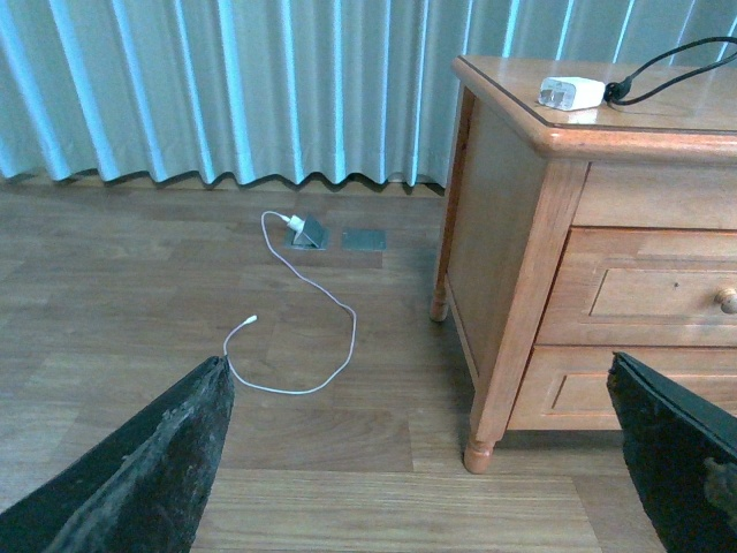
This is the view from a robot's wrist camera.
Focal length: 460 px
The left/right displacement of the charger at column 572, row 92 relative to the tool tip is 0.17 meters to the right.
In the gripper's forward direction, the gap from the tips to the charger at column 572, row 92 measures 0.35 meters.
